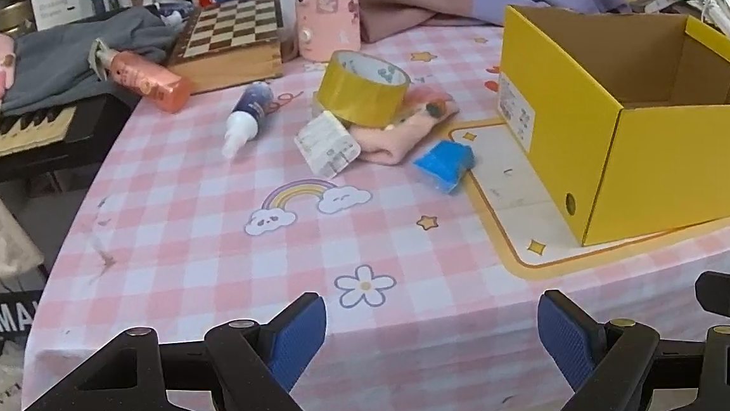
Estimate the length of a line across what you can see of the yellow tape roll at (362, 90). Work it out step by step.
Actual span ≈ 7.5 cm
Opposite edges: (324, 74), (400, 105)
Apparent span = √((400 - 324)² + (105 - 74)²) = 82 px
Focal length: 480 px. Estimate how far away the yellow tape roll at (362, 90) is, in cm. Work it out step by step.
Depth = focal length × actual span / apparent span = 480 × 7.5 / 82 = 43.9 cm
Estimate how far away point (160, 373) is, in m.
0.071
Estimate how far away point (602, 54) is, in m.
0.477
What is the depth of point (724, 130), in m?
0.295
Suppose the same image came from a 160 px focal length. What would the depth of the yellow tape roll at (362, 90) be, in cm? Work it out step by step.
Depth = focal length × actual span / apparent span = 160 × 7.5 / 82 = 14.6 cm
